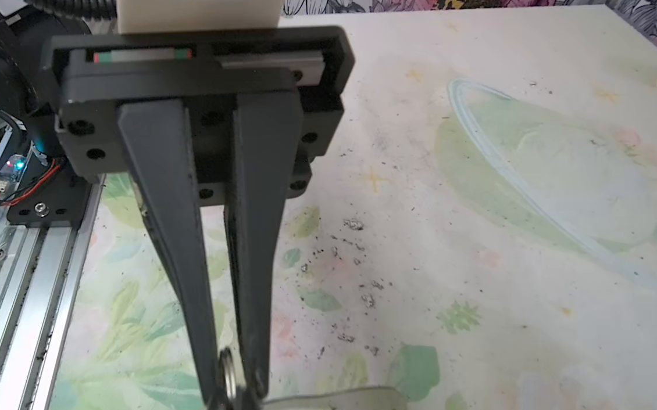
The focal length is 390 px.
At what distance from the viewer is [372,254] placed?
1.206 ft

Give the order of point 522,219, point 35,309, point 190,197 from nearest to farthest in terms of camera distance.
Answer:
point 190,197
point 35,309
point 522,219

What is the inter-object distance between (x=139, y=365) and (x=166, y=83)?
239 millimetres

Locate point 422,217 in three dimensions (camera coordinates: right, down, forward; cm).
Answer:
(8.3, 1.0, 40.1)

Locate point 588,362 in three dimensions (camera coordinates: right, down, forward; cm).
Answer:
(18.2, 10.6, 34.7)

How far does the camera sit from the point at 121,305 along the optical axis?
29.5 centimetres

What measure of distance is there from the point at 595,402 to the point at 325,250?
205mm

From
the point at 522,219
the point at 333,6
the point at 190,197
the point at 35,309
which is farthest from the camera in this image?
the point at 333,6

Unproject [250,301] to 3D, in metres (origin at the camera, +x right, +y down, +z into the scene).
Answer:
(-0.022, 0.025, 0.107)

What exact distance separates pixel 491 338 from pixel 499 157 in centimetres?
19.7

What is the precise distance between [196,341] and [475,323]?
290mm

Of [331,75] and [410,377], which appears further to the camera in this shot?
[410,377]

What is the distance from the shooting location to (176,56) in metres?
0.114

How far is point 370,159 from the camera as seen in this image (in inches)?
17.20

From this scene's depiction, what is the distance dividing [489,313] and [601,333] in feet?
0.261

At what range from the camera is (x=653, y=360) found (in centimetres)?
35.9

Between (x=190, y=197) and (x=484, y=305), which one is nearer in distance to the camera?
(x=190, y=197)

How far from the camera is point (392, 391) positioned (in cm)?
30.3

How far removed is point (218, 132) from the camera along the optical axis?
0.125 metres

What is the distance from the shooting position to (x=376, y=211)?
397mm

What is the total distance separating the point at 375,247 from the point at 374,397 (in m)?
0.117

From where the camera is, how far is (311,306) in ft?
1.072
